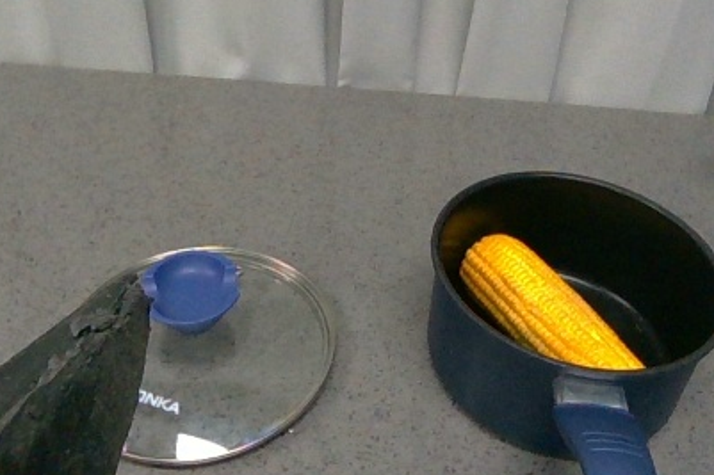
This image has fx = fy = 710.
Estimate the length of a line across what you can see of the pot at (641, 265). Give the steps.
Real size: about 13.3 cm
Opposite edges: (431, 350), (679, 395)
Size in pixels = sqrt((679 - 431)^2 + (395 - 350)^2) = 252 px
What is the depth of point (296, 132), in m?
0.665
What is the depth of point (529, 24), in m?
0.689
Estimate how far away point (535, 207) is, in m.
0.477
